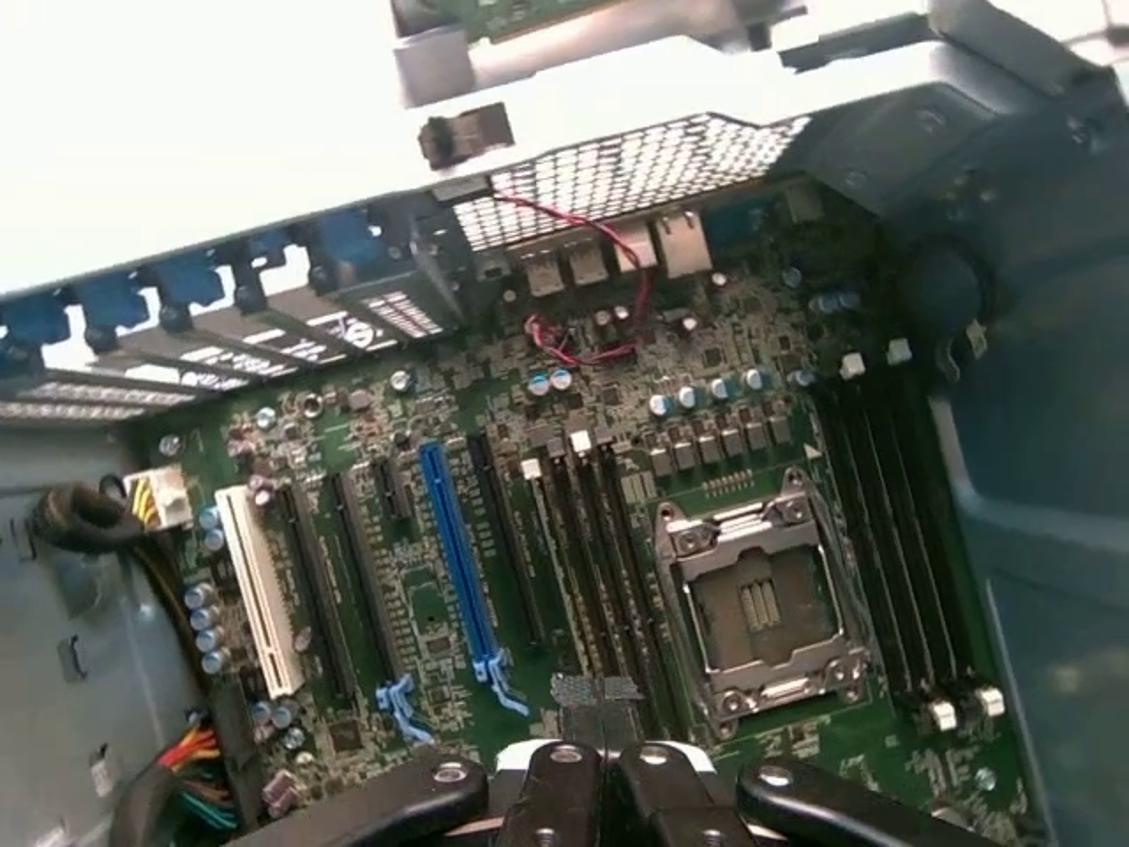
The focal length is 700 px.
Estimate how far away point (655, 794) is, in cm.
8.7
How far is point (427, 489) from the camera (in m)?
0.290
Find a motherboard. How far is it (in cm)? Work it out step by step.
Pixel: (468, 539)
Opposite edges: (250, 709), (950, 504)
Apparent span = √((950 − 250)² + (709 − 504)²) = 729 px
Actual span ≈ 30.6 cm
Distance from the camera = focal length × actual span ÷ apparent span = 700 × 30.6 ÷ 729 = 29.4 cm
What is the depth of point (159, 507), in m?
0.265
